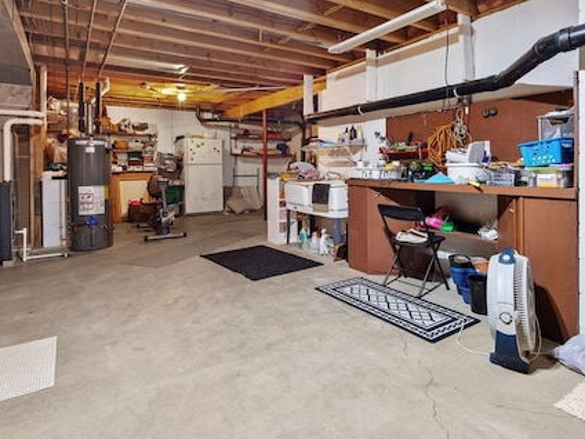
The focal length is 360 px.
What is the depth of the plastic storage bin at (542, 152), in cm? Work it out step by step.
Endpoints: (520, 155), (573, 149)
Physical size ≈ 36.1 cm
Apparent size = √((573 − 520)² + (155 − 149)²) = 53 px
Depth = focal length × physical size ÷ apparent size = 360 × 36.1 ÷ 53 = 245.2 cm
